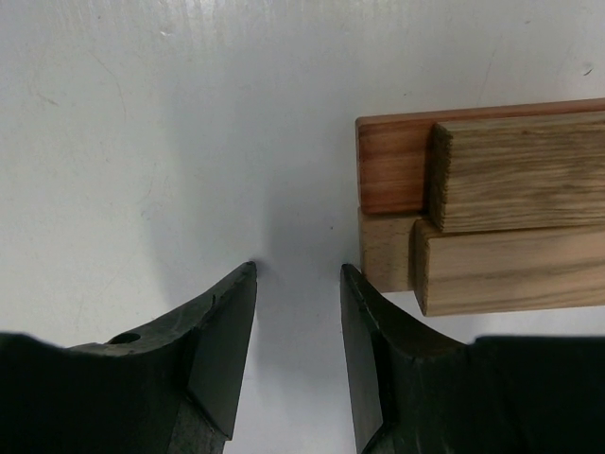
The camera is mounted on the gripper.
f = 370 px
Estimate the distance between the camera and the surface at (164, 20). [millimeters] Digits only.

112

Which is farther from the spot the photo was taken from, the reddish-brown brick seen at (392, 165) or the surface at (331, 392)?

surface at (331, 392)

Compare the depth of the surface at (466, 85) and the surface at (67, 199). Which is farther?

surface at (67, 199)

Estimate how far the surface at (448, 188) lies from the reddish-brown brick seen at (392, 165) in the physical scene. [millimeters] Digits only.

20

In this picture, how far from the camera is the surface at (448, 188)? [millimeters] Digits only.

102

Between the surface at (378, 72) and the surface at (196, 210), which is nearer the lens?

surface at (378, 72)

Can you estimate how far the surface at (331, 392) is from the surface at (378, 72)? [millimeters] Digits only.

144

